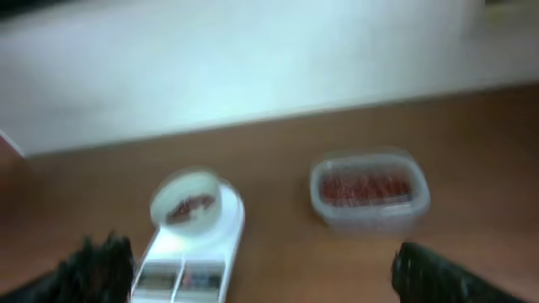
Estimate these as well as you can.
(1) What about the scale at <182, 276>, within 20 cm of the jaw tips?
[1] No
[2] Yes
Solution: [1] No
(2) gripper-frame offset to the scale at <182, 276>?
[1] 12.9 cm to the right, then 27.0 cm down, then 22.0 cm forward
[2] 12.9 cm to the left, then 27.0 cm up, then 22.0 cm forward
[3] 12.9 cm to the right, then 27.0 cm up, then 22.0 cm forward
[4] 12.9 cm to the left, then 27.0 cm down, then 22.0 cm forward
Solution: [4] 12.9 cm to the left, then 27.0 cm down, then 22.0 cm forward
